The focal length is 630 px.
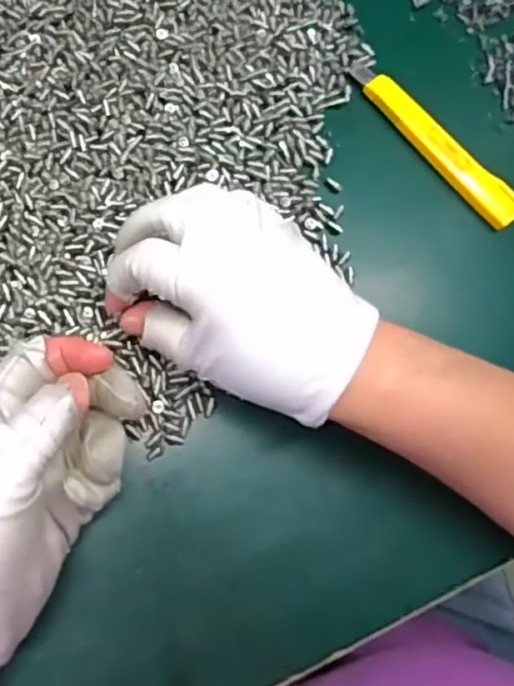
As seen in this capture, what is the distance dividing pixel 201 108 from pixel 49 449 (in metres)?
0.220

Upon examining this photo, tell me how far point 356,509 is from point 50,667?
0.159 m

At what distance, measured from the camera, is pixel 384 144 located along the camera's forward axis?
377mm

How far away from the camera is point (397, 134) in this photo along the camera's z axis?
38.1 centimetres

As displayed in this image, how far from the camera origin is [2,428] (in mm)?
234

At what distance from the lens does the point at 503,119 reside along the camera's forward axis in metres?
0.402

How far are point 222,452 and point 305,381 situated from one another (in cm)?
7.3

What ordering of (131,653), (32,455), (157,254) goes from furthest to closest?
(131,653)
(157,254)
(32,455)

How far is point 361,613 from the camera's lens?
13.02 inches

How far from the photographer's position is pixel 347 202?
368mm

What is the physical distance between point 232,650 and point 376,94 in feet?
1.002

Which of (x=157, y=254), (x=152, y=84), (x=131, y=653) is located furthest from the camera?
(x=152, y=84)

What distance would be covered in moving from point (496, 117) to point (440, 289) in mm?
122

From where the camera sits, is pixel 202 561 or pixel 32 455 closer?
pixel 32 455

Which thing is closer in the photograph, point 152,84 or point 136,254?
point 136,254

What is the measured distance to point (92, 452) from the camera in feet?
0.832

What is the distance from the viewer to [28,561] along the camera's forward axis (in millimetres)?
239

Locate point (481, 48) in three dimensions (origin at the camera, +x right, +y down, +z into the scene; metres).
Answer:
(0.140, -0.190, 0.409)

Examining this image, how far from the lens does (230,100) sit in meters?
0.360

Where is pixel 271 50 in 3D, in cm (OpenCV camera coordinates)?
(0.8, -18.0, 37.1)

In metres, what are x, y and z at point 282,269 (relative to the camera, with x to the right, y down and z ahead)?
(0.010, -0.035, 0.289)

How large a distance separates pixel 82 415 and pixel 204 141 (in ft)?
0.597
